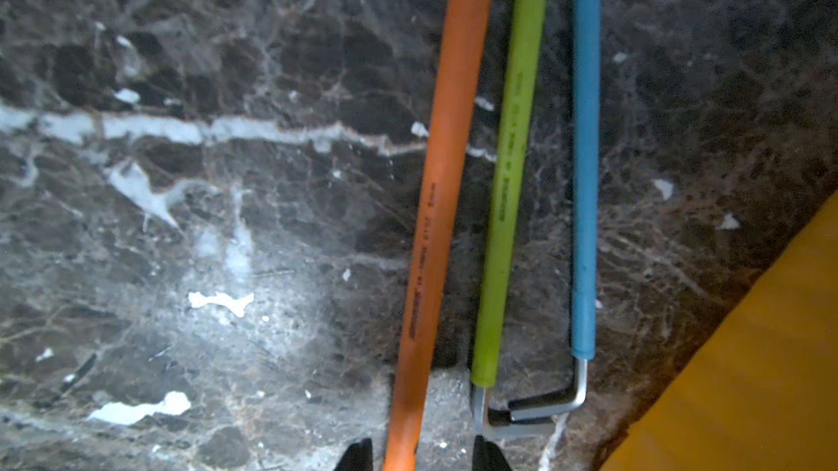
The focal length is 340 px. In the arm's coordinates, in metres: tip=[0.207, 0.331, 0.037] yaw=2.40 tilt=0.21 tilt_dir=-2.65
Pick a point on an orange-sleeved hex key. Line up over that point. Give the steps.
Orange-sleeved hex key: at (468, 7)
Spot straight below the gripper: (417, 416)
Offset right in the picture ≈ 0.012 m
Offset up in the picture ≈ 0.107 m
Picture right, in the arm's axes = (cos(yaw), sin(yaw)) = (cos(2.40), sin(2.40)) = (-0.737, 0.675)
Picture up, in the arm's axes = (-sin(yaw), cos(yaw)) = (-0.675, -0.737)
Move = offset right × picture right + offset up × picture up = 0.012 × (-0.737, 0.675) + 0.107 × (-0.675, -0.737) = (-0.081, -0.071) m
Target = tip + move = (0.207, 0.331) + (-0.081, -0.071) = (0.126, 0.260) m
Length of the move = √((-0.081)² + (-0.071)²) = 0.108 m
Lined up to begin with (within 0.02 m)? 0.108 ≥ 0.02, so no
